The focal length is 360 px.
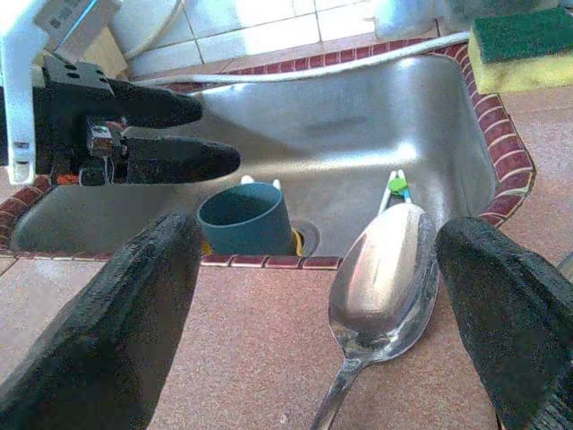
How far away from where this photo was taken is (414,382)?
0.412 feet

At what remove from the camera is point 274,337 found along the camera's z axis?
154 millimetres

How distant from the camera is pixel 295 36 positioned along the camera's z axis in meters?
0.496

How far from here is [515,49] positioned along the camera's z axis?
25.9cm

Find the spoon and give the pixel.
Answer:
(386, 278)

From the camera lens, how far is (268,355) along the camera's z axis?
0.148 metres

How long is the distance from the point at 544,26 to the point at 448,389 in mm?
291

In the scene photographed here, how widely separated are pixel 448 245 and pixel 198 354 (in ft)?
0.378

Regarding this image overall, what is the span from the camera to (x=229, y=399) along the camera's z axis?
0.455ft

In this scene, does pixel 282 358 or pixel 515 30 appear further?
pixel 515 30

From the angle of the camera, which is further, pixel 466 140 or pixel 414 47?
pixel 414 47

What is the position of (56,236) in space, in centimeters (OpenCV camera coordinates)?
(-22.1, 2.2, 34.7)

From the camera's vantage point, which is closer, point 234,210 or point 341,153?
point 234,210

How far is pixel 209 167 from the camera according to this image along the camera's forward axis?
0.673 ft

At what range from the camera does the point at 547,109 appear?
235 mm

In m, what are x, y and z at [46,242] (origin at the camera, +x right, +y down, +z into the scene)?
(-0.221, 0.026, 0.332)

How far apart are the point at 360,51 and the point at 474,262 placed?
39.8cm

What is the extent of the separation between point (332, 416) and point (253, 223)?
20.3 centimetres
